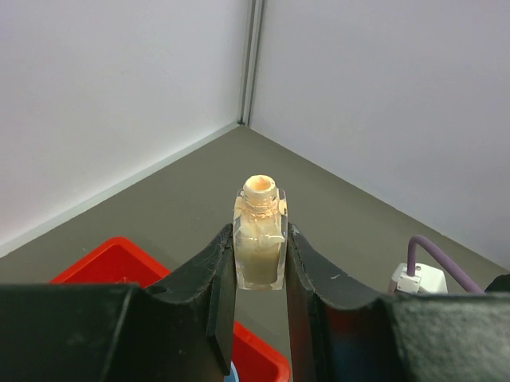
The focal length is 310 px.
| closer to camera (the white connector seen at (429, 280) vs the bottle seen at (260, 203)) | the bottle |
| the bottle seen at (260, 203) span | 5cm |
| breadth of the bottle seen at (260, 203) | 2cm |
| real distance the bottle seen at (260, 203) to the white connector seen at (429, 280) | 27cm |
